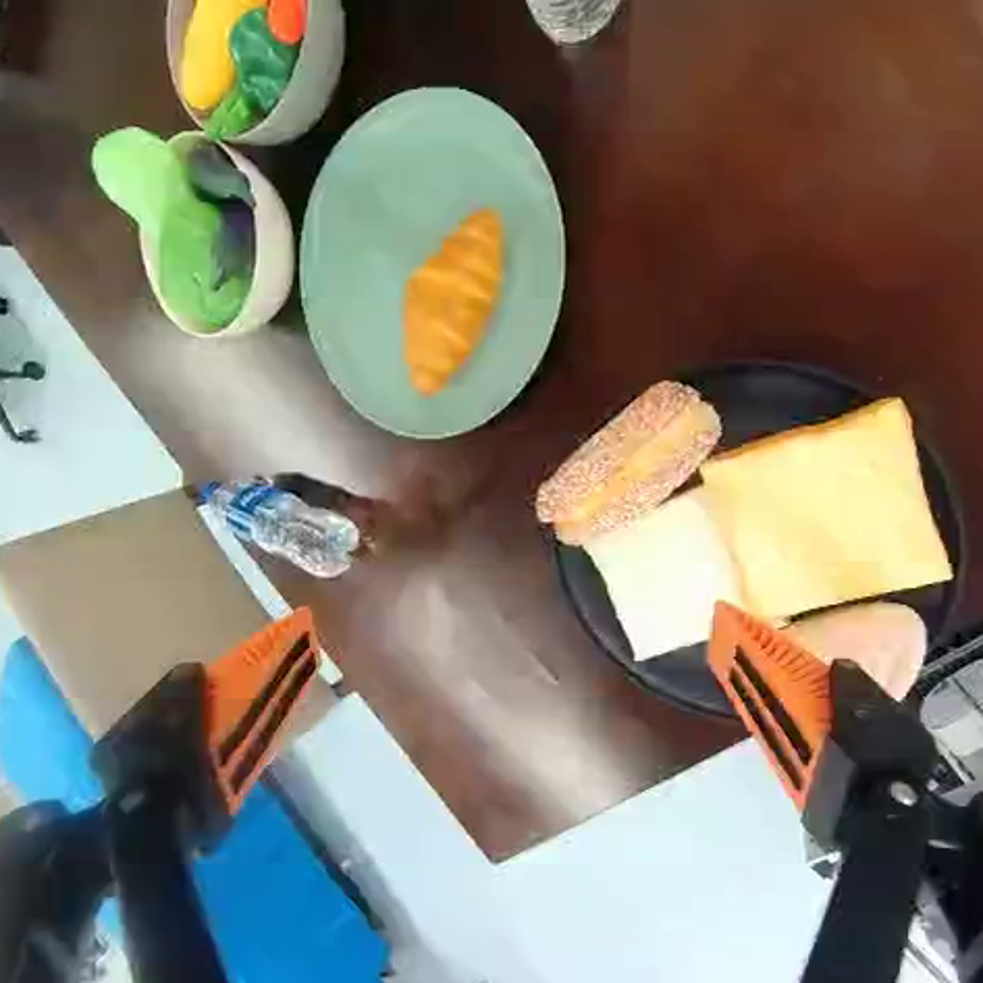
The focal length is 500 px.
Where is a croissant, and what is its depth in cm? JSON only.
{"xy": [454, 304], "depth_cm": 36.8}
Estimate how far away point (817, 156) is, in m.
0.291
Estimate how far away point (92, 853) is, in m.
0.104
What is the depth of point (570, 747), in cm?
46.3
